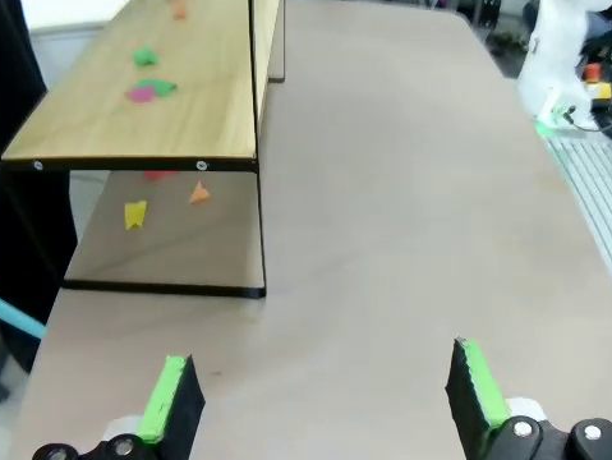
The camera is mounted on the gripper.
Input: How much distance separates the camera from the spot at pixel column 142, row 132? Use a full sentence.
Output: Looking through the camera, the spot at pixel column 142, row 132 is about 31.8 cm away.
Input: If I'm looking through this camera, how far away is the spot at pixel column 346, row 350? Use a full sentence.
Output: The camera is separated from the spot at pixel column 346, row 350 by 39.0 cm.
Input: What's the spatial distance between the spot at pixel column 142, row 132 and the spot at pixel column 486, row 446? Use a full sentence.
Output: In the real scene, the spot at pixel column 142, row 132 and the spot at pixel column 486, row 446 are separated by 30.0 cm, point to point.
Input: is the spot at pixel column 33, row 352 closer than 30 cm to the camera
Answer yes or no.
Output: No
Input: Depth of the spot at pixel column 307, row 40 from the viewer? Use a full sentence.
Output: The distance between the lens and the spot at pixel column 307, row 40 is 80.8 cm.
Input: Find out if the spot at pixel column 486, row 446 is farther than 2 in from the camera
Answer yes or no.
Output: Yes
